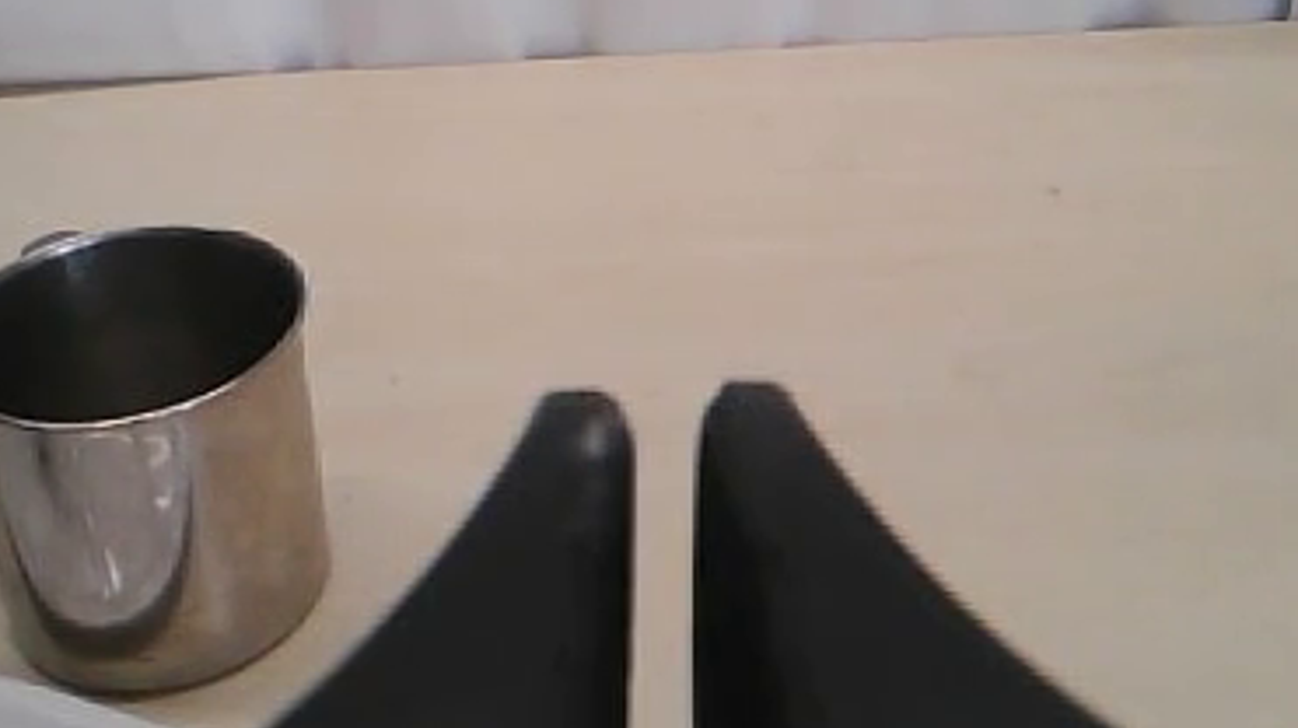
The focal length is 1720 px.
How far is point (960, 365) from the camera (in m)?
0.518
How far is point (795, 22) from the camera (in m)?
0.731
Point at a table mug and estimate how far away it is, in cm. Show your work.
Pixel: (124, 372)
Endpoints: (110, 232), (154, 692)
Span in the image = sqrt((154 - 110)^2 + (692 - 232)^2) = 462 px
True span ≈ 11.1 cm
Depth = focal length * true span / span in the image = 1720 * 11.1 / 462 = 41.3 cm
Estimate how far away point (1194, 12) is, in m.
0.746
